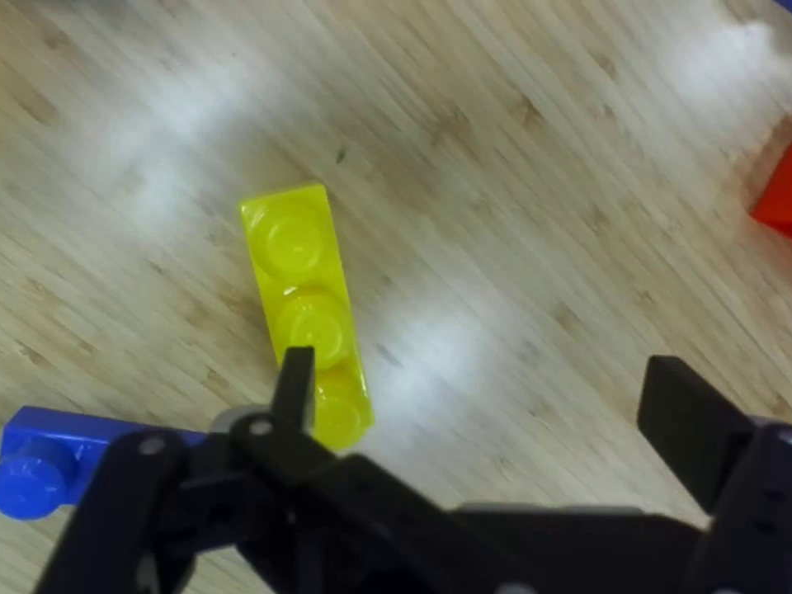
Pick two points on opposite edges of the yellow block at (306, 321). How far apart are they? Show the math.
Real span ≈ 2.9 cm
Opposite edges: (268, 331), (351, 310)
Span in the image = sqrt((351 - 268)^2 + (331 - 310)^2) = 86 px
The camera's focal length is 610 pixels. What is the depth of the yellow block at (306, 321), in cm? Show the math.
Depth = focal length * real span / span in the image = 610 * 2.9 / 86 = 20.6 cm
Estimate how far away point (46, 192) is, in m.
0.223
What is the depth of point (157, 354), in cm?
24.4
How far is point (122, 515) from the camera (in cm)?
8.9
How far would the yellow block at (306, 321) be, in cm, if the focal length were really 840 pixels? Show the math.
Depth = focal length * real span / span in the image = 840 * 2.9 / 86 = 28.3 cm
